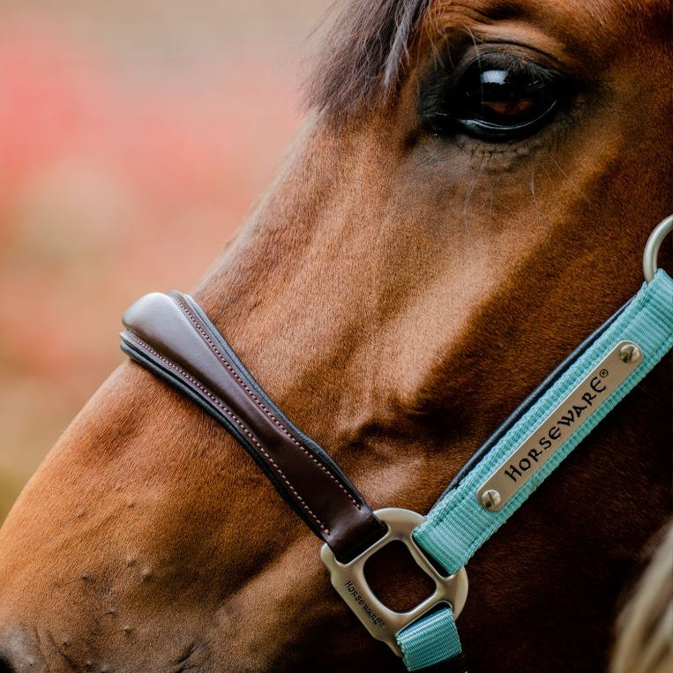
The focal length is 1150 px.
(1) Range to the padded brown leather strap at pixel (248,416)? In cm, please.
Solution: 48.9 cm.
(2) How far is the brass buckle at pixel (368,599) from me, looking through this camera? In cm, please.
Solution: 48.7 cm.
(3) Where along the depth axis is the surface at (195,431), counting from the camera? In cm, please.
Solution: 49.8 cm.
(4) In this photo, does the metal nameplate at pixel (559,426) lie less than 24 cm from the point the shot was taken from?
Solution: No.
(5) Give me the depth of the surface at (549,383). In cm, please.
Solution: 47.3 cm.
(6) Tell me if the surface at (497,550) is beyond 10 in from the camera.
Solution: Yes.
